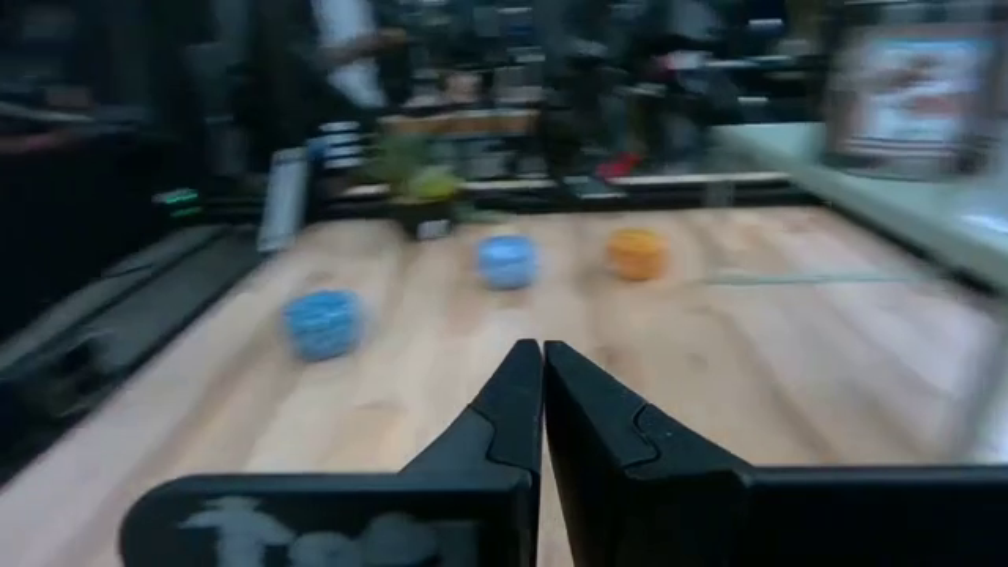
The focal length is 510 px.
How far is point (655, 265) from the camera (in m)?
0.52
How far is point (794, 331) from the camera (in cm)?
42.3
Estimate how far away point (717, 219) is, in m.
0.68
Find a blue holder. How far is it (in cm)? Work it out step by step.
Pixel: (323, 315)
Edge pixels: (289, 333), (362, 315)
Size in the image = sqrt((362 - 289)^2 + (333 - 315)^2) = 75 px
True size: about 5.9 cm
Distance from the camera = focal length * true size / size in the image = 510 * 5.9 / 75 = 40.1 cm
